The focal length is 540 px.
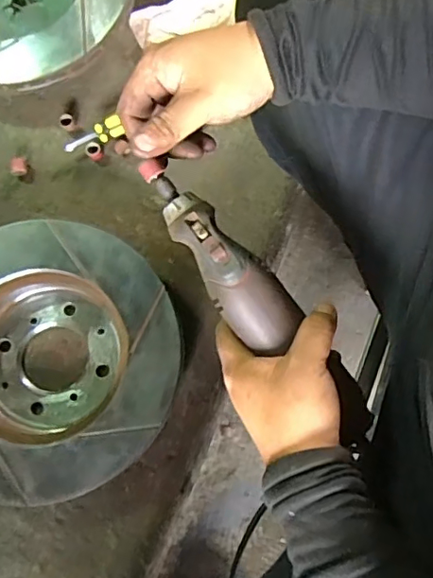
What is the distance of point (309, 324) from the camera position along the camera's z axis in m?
0.334

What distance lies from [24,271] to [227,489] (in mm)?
408

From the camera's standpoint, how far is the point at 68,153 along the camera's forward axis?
0.603m

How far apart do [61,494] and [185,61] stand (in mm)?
376

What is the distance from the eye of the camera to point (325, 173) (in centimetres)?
43.2

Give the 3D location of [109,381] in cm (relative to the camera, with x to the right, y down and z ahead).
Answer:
(-10.2, 9.1, 54.6)

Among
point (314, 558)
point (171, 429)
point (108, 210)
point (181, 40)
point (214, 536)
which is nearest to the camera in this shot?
point (314, 558)

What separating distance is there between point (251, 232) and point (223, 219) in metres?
0.032

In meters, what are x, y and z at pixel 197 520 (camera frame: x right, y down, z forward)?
(-0.023, 0.313, 0.738)

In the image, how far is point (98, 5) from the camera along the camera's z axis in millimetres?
588

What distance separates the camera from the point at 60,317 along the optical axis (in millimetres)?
566

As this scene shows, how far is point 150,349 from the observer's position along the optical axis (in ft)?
1.679

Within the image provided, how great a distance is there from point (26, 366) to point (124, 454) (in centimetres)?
13.7

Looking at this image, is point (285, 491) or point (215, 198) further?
point (215, 198)

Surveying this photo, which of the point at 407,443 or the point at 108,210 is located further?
the point at 108,210

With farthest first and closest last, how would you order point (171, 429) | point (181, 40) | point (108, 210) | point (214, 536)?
point (214, 536) > point (108, 210) > point (171, 429) > point (181, 40)

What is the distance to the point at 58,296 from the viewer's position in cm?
56.7

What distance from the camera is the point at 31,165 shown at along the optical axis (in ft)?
1.988

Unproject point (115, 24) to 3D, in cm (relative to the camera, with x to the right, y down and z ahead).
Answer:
(-10.3, -27.9, 58.8)

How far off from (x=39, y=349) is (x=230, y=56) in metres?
0.360

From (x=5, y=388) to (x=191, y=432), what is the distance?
0.609ft

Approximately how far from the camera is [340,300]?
30.66 inches
